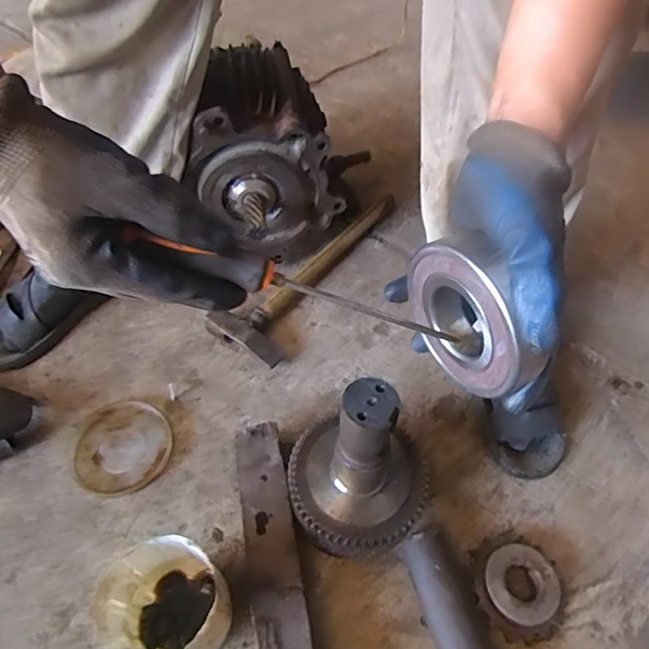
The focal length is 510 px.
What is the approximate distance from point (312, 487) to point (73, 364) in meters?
0.402

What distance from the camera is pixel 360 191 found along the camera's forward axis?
0.915 m

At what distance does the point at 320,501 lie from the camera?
0.475m

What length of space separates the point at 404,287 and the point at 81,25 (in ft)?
1.318

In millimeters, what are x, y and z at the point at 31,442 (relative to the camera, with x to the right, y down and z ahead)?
(-356, 144, 614)

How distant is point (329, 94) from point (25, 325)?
78.3 cm

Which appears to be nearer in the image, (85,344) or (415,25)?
(85,344)

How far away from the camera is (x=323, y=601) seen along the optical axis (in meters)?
0.523

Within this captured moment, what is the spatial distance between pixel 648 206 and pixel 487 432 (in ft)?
1.911

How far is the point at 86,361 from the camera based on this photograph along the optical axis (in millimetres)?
689

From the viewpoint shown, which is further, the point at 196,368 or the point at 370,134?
the point at 370,134

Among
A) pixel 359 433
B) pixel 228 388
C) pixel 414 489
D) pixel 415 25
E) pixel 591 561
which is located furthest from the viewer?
pixel 415 25

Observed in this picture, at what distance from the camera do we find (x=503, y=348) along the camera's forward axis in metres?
0.295

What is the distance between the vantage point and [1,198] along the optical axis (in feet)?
0.801

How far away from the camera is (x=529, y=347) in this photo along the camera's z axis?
0.267 metres

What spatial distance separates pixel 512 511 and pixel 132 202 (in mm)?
527

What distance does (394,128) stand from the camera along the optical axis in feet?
3.285

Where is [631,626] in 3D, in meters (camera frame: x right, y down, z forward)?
(0.311, 0.305, 0.512)

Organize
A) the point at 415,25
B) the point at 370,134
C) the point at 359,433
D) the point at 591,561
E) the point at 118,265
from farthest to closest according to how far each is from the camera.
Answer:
1. the point at 415,25
2. the point at 370,134
3. the point at 591,561
4. the point at 359,433
5. the point at 118,265

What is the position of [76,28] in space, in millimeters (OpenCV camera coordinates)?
(-237, -283, 483)

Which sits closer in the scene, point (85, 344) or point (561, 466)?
point (561, 466)

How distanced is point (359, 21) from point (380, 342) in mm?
1044

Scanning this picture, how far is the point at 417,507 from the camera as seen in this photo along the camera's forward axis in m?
0.471
